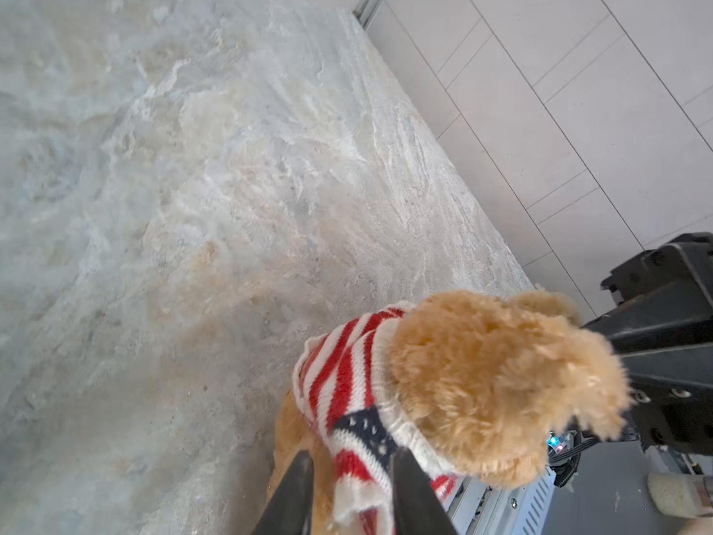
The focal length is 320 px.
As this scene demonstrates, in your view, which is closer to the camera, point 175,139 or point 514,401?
point 514,401

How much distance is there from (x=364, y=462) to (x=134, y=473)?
17.9cm

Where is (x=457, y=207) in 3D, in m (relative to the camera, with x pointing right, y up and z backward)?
(0.192, 0.106, -0.625)

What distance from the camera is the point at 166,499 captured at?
0.711 ft

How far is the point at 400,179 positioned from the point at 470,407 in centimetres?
46.1

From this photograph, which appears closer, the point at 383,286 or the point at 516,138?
the point at 383,286

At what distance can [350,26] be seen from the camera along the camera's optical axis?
0.697 m

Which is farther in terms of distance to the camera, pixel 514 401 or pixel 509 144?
pixel 509 144

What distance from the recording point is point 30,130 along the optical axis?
0.271 m

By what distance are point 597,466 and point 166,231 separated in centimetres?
68.4

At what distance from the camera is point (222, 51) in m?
0.443

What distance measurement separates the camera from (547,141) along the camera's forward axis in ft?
2.076

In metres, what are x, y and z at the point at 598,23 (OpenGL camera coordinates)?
(0.391, 0.368, -0.543)

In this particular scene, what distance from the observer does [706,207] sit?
0.528m

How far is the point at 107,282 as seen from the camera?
0.254 m

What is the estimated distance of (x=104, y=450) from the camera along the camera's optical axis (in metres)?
0.210

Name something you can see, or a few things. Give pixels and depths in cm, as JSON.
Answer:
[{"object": "red-and-white striped sweater", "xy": [346, 371], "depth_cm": 16.5}]

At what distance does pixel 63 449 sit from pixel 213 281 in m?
0.149
